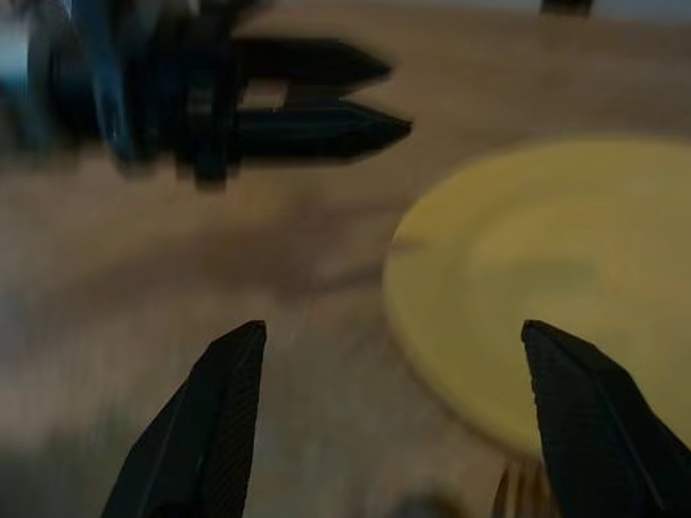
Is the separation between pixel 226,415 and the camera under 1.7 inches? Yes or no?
no
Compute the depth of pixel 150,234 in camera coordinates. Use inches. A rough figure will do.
13 inches
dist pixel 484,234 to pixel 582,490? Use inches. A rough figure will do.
8 inches
